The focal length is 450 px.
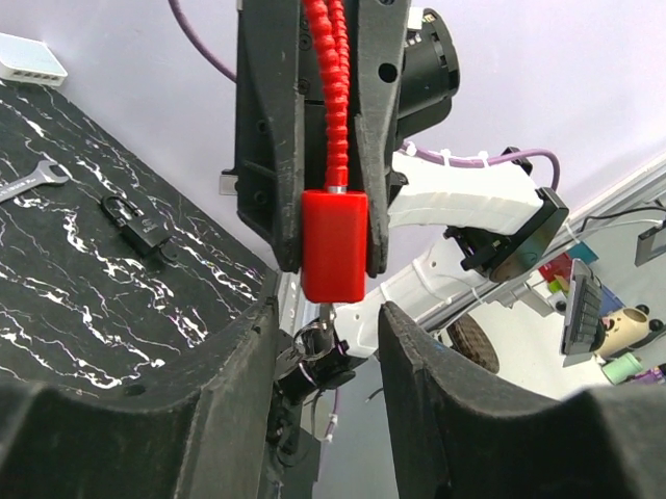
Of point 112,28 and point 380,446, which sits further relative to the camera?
point 380,446

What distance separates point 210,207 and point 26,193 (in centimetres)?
31.2

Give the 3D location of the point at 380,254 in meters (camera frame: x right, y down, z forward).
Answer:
(0.014, 0.001, 0.134)

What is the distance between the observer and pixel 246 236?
83.9 cm

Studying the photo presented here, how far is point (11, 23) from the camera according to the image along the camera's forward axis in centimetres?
68.4

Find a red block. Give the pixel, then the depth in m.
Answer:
(332, 241), 0.124 m

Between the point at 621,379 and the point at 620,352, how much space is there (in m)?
0.22

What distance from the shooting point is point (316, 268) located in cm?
12.5

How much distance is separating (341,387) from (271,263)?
0.27 meters

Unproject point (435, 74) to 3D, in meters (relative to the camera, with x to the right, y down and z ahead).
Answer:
(0.061, -0.104, 0.267)

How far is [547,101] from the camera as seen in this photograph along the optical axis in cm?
72.3

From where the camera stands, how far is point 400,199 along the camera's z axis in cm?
35.8

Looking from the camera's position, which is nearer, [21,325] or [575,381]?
[21,325]

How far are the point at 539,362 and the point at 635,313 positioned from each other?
675mm

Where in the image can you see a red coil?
(335, 95)

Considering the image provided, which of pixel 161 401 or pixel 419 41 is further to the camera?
pixel 419 41

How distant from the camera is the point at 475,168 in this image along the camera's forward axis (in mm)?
407

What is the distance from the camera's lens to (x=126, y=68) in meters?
0.71

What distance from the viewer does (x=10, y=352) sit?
1.350 feet

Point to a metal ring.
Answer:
(312, 347)
